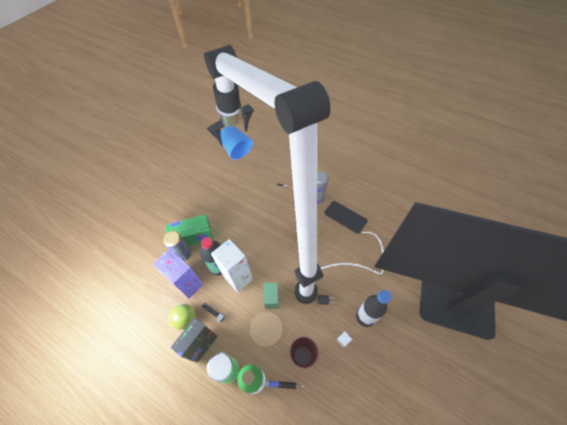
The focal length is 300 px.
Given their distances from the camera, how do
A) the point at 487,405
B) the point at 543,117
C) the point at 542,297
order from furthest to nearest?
the point at 543,117, the point at 487,405, the point at 542,297

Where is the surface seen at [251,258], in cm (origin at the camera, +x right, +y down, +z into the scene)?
(-11.2, 15.9, 105.7)

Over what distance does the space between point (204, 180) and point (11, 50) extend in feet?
5.13

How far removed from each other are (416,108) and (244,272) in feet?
3.71

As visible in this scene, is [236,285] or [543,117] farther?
[543,117]

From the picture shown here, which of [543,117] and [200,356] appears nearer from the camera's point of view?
[200,356]

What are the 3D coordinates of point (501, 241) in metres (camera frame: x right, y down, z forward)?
(0.453, 0.060, 0.631)

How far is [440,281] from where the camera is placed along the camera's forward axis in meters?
0.86

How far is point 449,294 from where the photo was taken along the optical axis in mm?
969

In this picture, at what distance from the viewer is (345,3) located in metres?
1.96

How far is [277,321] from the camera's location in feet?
3.08

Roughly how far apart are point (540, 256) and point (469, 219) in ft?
0.61

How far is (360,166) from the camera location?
1.26 m

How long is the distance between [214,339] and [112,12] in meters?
2.16

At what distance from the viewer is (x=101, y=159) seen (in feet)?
4.28

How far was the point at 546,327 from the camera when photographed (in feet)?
3.02

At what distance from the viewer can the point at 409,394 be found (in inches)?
32.99

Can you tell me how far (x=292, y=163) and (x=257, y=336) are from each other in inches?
24.62

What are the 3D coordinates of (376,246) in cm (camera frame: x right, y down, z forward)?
(32.6, 12.0, 107.1)

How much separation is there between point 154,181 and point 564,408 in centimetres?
149.5

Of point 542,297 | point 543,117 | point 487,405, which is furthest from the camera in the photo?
point 543,117

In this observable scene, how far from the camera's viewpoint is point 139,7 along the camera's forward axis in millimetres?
1986
